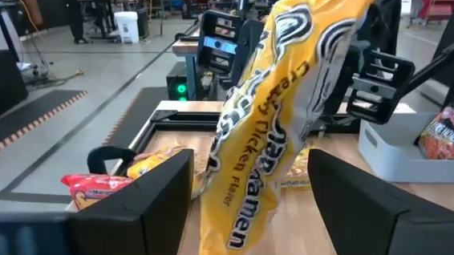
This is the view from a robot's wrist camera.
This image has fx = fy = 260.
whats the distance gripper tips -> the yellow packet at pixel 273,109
about 0.029 m
